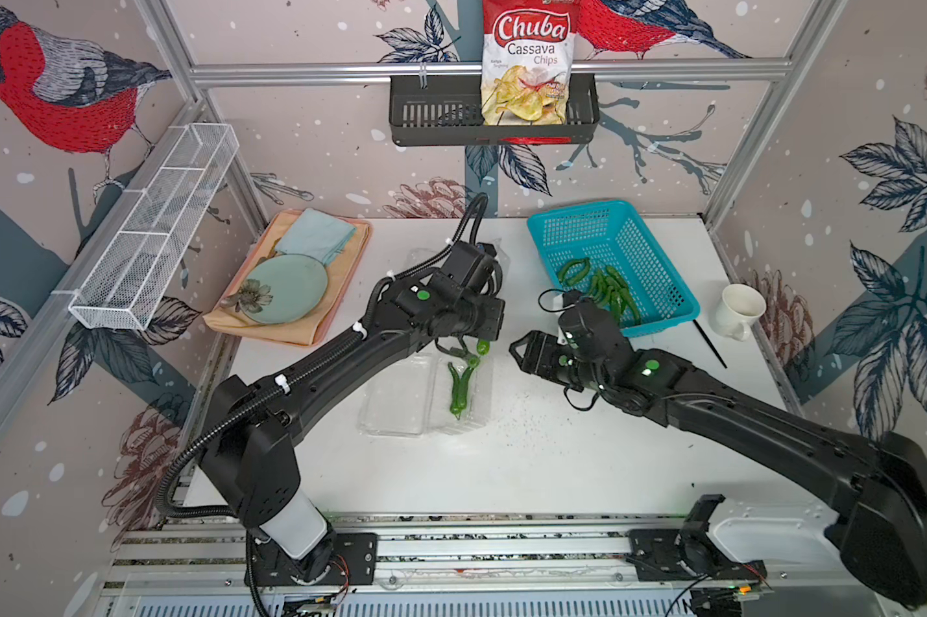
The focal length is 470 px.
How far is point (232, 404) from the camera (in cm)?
43.8
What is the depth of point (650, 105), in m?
1.03
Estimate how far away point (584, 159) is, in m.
1.14
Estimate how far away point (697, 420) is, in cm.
51.9
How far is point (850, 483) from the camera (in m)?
0.42
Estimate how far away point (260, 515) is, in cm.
44.6
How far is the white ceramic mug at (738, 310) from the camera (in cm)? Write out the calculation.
Edges: (726, 334), (750, 286)
Physical span: about 11.1 cm
Span in the image = sqrt((750 - 726)^2 + (334 - 286)^2) = 54 px
Distance from the camera = focal length * physical span / span in the image = 470 * 11.1 / 54 = 96.6 cm
